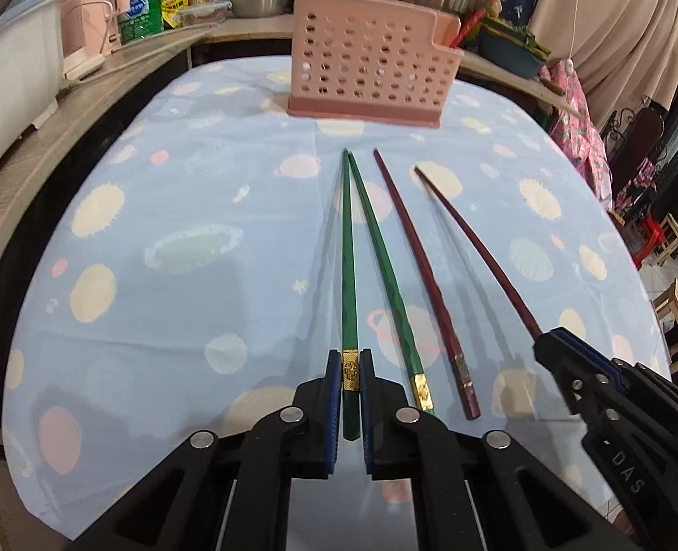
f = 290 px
Give me the range from the camera to the surface at <351, 526>.
Answer:
Roughly 4.2 inches from the viewpoint.
i need the depth for the surface at <252, 403>
Answer:
5.4 inches, roughly.
does the surface at <315, 32> sit closer to the lens than the surface at <505, 425> does
Answer:
no
Determine whether the surface at <157, 398> is positioned farther from the camera than the surface at <318, 160>.
Answer:
no
I'd like the distance from the camera to the surface at <453, 292>.
Answer:
7.4 inches from the camera.
